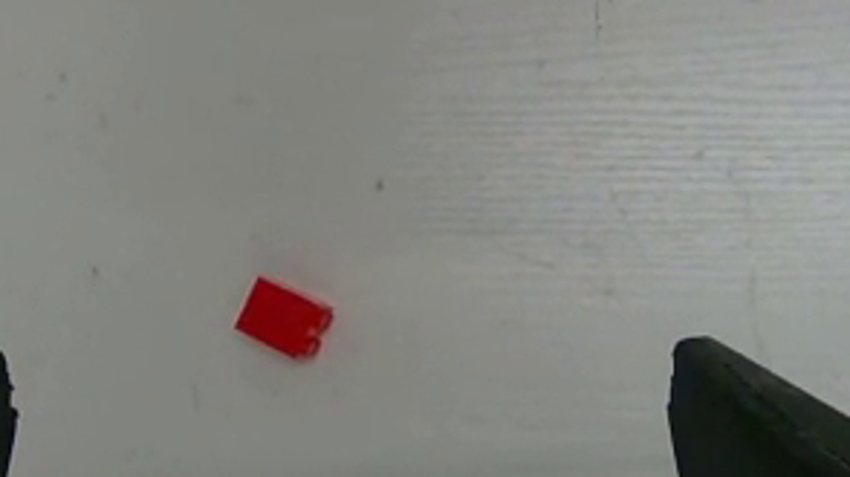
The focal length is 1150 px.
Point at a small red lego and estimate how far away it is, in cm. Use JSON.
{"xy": [278, 316], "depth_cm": 30.9}
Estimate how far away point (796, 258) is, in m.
0.297
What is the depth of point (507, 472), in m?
0.306
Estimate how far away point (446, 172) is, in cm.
31.7
